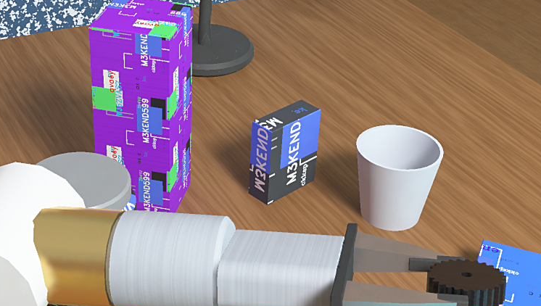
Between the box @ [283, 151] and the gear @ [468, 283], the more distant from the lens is the box.
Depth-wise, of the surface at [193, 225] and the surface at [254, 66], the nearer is the surface at [193, 225].
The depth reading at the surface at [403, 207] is eighty-nine centimetres.
